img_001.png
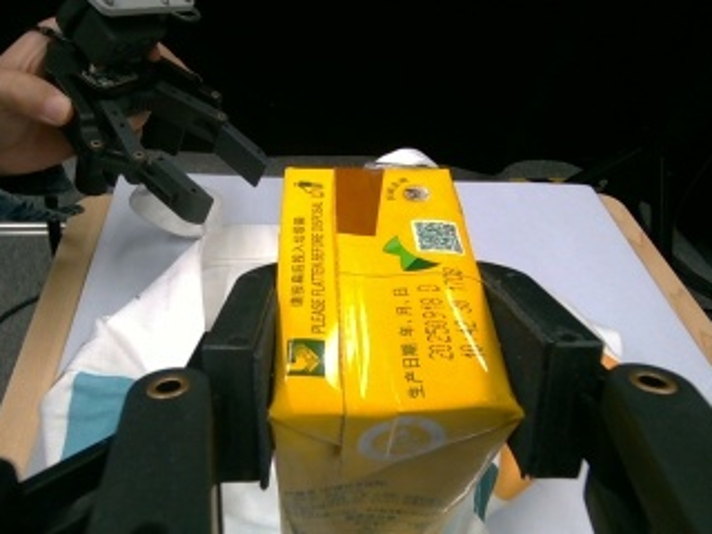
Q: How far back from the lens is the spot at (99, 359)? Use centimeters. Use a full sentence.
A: Seen from the camera, the spot at (99, 359) lies at a depth of 25.0 cm.
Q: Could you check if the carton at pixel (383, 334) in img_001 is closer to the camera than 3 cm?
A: No
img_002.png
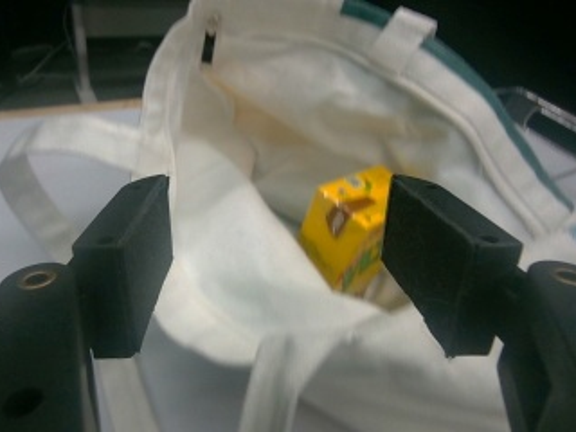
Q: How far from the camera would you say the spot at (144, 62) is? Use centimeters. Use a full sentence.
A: The estimated depth of the spot at (144, 62) from the camera is 189.1 cm.
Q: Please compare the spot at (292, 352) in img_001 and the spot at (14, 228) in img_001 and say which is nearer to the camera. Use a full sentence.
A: Checking the spot at (292, 352) in img_001 against the spot at (14, 228) in img_001, the one with less depth is the spot at (292, 352) in img_001.
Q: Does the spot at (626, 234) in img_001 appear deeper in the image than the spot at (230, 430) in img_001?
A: Yes
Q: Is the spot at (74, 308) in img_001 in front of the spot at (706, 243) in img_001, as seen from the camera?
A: Yes
